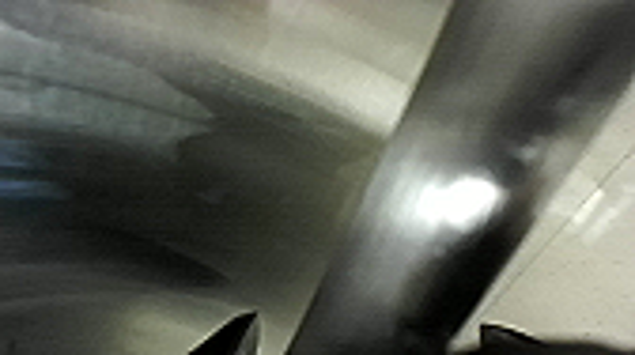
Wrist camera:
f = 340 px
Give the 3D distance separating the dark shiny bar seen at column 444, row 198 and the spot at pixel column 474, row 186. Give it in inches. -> Straight line: 0.5 in.
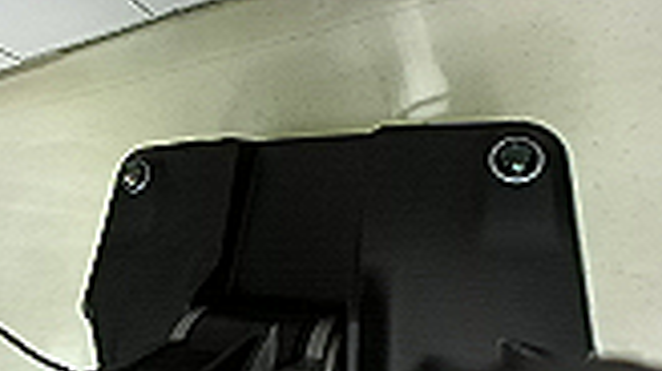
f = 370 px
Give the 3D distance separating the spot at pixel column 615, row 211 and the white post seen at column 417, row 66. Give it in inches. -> Straight line: 17.5 in.
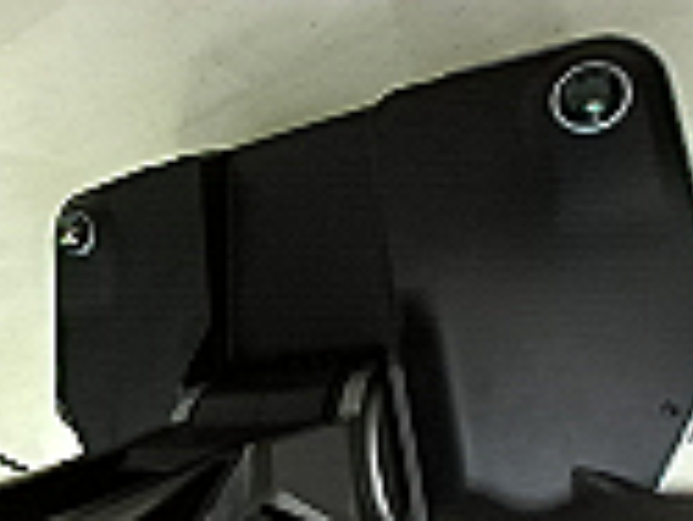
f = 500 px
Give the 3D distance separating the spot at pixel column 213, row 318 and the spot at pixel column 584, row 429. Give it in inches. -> Straight line: 13.3 in.
